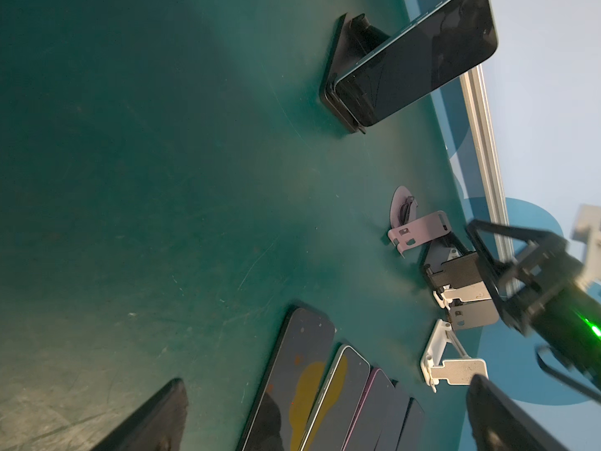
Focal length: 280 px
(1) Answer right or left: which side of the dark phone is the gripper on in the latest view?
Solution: left
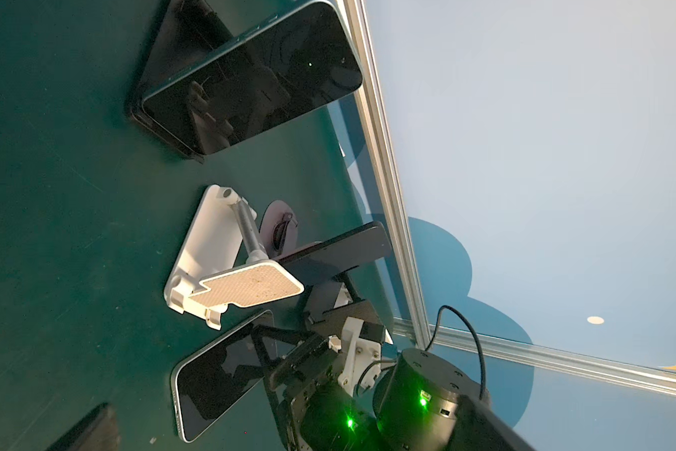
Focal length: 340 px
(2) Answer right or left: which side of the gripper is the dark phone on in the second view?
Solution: left
